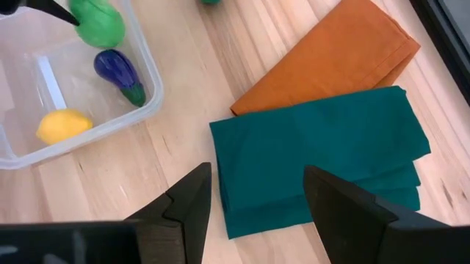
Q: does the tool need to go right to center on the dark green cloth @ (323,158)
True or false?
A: True
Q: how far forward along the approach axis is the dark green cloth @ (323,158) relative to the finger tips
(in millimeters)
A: 148 mm
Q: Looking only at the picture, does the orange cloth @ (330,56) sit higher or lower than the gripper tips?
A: Higher
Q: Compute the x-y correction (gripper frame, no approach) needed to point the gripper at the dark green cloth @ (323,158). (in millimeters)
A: 92 mm to the right, 65 mm down
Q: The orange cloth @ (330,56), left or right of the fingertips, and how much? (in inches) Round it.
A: 4 in to the right
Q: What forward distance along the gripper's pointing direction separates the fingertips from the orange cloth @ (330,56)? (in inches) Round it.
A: 9 in
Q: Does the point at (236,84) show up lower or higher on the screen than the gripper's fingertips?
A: Higher
